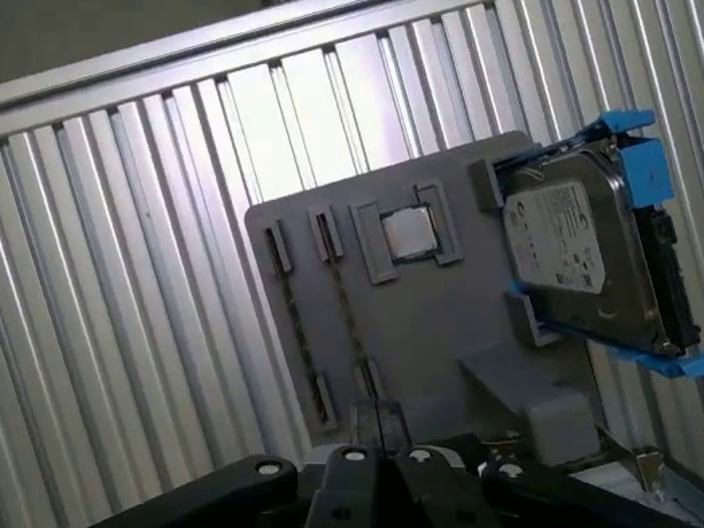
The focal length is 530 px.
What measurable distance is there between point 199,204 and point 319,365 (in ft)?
0.46

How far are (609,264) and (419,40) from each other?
0.21 meters

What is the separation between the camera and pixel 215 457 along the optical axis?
0.38m

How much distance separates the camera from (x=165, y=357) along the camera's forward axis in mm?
374

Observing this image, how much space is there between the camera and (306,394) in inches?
14.43

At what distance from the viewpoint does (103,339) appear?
0.37 meters

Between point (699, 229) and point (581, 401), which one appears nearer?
point (581, 401)

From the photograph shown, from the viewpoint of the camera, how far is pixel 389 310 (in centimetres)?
37.2

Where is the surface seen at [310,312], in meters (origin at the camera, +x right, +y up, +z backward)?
(-0.029, -0.034, -0.368)

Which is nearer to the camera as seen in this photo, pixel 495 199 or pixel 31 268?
pixel 495 199

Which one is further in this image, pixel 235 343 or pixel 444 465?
pixel 235 343

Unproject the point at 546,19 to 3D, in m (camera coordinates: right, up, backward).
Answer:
(0.140, 0.177, -0.380)

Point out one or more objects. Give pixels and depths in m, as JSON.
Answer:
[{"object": "grey holder", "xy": [444, 326], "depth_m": 0.375}, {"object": "ram", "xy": [345, 302], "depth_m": 0.366}, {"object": "tabletop", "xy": [110, 326], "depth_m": 0.370}]

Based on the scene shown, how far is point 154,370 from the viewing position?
374mm

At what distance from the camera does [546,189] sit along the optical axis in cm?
28.8

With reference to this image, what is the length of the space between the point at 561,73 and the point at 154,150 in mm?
297

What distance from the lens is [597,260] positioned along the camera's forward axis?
0.855 feet

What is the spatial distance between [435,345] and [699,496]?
0.18 m
